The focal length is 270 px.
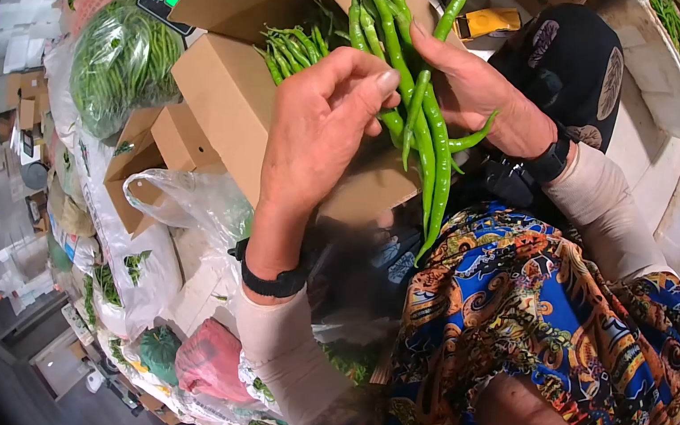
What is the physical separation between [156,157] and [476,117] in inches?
30.28

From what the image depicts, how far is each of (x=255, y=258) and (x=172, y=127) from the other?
1.746 feet

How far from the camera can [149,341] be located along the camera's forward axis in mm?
1372

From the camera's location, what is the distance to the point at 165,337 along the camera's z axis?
4.558 feet

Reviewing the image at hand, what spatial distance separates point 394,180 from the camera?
294 mm

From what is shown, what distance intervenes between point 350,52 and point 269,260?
0.16 meters

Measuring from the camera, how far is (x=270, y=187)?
173mm

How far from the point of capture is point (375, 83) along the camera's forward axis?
6.50 inches

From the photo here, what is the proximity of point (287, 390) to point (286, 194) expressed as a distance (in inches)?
8.16

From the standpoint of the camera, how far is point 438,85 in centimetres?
21.7

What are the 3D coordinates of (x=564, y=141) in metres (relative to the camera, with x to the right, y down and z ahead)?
(0.222, -0.064, 0.195)

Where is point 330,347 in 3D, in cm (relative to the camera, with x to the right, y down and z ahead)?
(-3.5, 45.8, 84.3)

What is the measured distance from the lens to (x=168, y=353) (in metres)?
1.36

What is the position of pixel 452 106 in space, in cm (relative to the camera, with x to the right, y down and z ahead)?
(10.2, -9.4, 21.8)

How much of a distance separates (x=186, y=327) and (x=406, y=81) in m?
1.76

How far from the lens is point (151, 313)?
35.15 inches

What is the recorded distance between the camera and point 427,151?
21.9 centimetres
